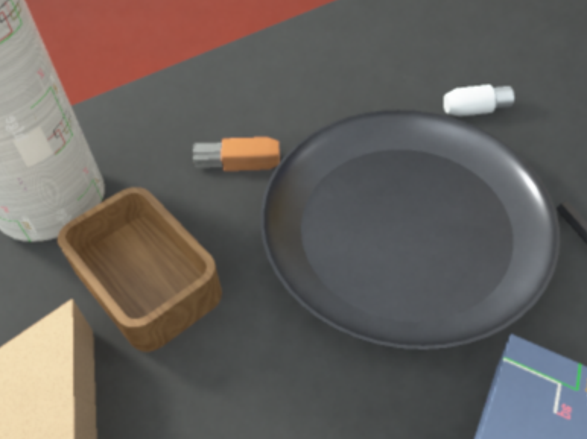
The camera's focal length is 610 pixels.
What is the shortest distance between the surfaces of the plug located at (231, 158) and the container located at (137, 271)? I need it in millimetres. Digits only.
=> 35
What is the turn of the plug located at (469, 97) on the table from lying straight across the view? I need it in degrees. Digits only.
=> 8
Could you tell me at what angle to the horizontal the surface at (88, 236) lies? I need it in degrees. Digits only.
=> 89
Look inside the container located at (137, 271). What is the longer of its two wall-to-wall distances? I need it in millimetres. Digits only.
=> 62
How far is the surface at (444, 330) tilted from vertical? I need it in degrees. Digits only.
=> 63
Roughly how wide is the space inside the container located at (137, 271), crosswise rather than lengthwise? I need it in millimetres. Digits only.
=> 39
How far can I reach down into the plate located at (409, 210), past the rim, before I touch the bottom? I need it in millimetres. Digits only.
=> 13
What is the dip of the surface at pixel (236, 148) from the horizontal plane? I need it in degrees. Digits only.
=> 2
